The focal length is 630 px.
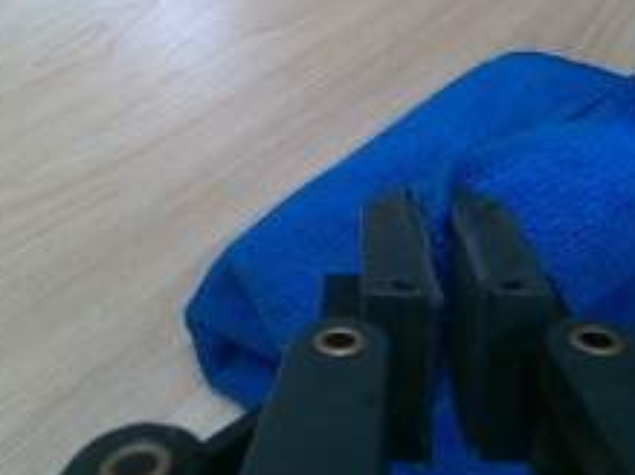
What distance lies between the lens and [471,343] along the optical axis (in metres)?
0.081

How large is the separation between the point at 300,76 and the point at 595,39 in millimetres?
138

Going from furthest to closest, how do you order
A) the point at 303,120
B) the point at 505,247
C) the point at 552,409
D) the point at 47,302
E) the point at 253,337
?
the point at 303,120 > the point at 47,302 > the point at 253,337 > the point at 505,247 > the point at 552,409

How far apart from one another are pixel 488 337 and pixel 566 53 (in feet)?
0.769

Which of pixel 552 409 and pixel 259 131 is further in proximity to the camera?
pixel 259 131

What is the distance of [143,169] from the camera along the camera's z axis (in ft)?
0.754

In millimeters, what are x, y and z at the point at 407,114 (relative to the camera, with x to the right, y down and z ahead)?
(35, -48, 240)

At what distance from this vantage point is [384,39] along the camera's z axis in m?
0.273

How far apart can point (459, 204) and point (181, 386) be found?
0.115 metres

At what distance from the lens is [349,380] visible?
0.064m

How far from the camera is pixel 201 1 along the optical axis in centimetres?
28.5

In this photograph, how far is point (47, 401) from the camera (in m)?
0.183

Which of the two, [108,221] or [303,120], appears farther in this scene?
[303,120]

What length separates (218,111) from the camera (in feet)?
0.808

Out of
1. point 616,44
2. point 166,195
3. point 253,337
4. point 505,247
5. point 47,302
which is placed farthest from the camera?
point 616,44

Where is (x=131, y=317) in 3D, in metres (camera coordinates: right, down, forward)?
(-0.056, 0.024, 0.197)

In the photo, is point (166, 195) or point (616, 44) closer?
point (166, 195)

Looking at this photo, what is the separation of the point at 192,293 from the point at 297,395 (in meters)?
0.143

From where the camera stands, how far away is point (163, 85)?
0.254 metres

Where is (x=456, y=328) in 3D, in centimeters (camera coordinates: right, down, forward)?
(2.0, 1.3, 8.9)

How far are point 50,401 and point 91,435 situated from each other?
16 millimetres

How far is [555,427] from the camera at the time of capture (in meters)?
0.067

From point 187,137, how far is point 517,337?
0.186 m
